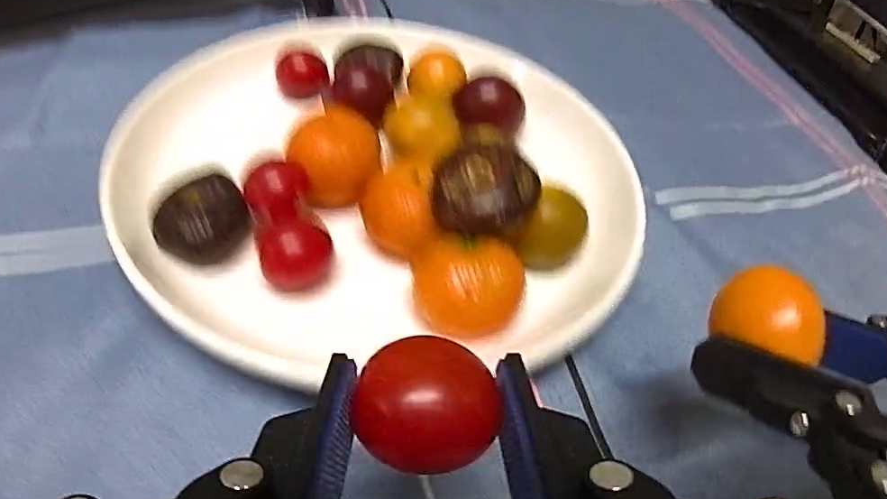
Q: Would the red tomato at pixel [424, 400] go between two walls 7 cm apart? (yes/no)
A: yes
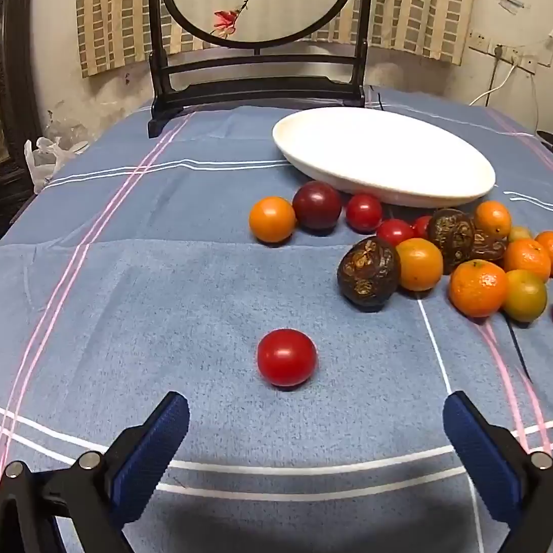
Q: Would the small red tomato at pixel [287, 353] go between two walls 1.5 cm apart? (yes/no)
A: no
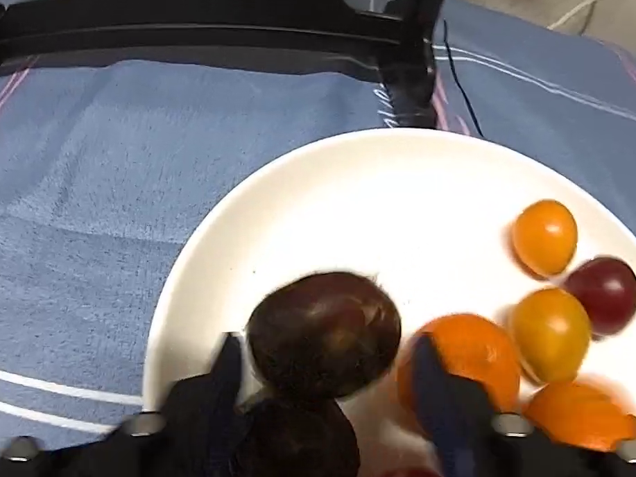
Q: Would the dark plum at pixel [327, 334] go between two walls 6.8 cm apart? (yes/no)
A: yes
